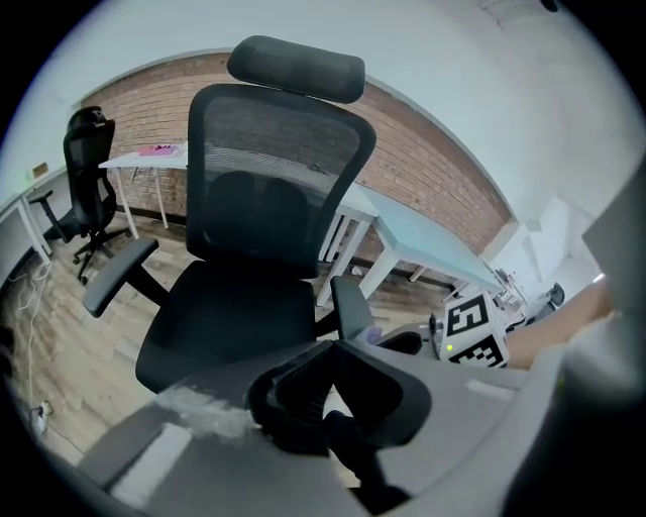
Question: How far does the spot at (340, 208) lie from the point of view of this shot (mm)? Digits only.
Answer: 583

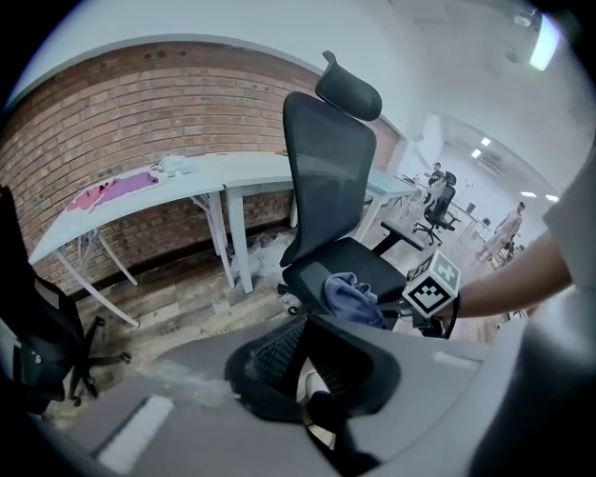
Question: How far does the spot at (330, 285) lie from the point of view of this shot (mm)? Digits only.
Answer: 306

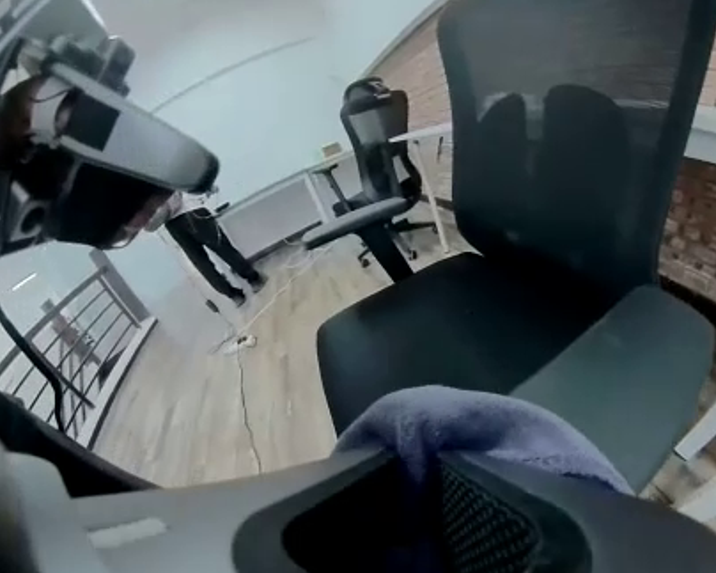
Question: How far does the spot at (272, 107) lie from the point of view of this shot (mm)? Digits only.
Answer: 2763

